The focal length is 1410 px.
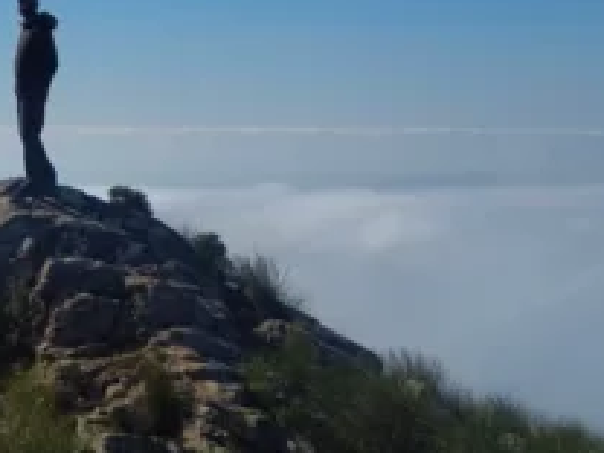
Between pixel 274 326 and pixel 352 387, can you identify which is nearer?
pixel 352 387

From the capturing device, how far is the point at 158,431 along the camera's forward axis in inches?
433

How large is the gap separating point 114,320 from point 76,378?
103 centimetres

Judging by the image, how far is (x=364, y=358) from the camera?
14670 mm

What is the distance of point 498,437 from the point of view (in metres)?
11.6

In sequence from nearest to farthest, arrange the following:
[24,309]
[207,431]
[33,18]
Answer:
[207,431], [24,309], [33,18]

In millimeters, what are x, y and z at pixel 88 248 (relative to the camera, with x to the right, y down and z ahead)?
(-2147, 221, 14206)

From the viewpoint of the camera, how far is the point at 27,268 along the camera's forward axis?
13.7 meters

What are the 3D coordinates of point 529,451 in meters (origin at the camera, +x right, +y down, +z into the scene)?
(1.66, 1.69, 11.02)

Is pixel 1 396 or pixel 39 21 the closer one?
pixel 1 396

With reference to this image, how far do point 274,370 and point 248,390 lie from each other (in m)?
0.33

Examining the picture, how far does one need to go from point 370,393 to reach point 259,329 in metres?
2.64

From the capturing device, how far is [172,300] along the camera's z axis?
43.2ft

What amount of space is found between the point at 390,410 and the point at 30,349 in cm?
343

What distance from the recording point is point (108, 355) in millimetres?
12387

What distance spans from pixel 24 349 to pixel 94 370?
37.9 inches

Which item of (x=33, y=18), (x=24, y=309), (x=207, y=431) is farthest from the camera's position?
(x=33, y=18)

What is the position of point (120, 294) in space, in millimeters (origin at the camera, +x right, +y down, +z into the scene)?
(-1703, 647, 13297)

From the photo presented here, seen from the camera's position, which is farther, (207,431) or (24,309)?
(24,309)

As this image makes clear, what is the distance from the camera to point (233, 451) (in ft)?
34.9

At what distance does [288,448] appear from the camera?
10.8 metres

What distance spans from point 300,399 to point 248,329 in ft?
8.70

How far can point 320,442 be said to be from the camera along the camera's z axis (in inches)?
429
